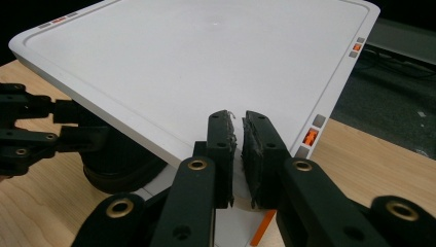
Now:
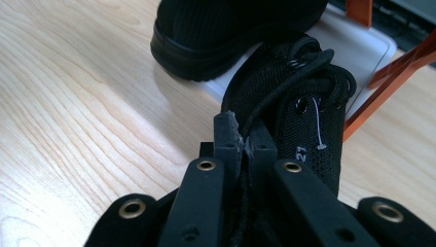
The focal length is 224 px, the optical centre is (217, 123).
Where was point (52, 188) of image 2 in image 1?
out of view
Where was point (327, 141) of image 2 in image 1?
out of view
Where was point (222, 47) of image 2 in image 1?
[141, 162]
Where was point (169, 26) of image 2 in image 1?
[85, 159]
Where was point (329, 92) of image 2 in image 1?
hidden
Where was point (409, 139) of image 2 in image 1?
hidden
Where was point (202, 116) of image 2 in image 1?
hidden
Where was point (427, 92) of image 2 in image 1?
[355, 158]
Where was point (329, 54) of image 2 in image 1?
hidden
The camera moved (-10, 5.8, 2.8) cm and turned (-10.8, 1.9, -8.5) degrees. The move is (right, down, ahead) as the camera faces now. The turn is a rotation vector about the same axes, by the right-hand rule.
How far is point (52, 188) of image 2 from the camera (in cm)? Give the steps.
Match in image 1: out of view, so can't triangulate
Estimated depth ~ 18.1 cm
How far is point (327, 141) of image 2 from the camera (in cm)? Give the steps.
Match in image 1: out of view, so can't triangulate
Estimated depth ~ 11.3 cm
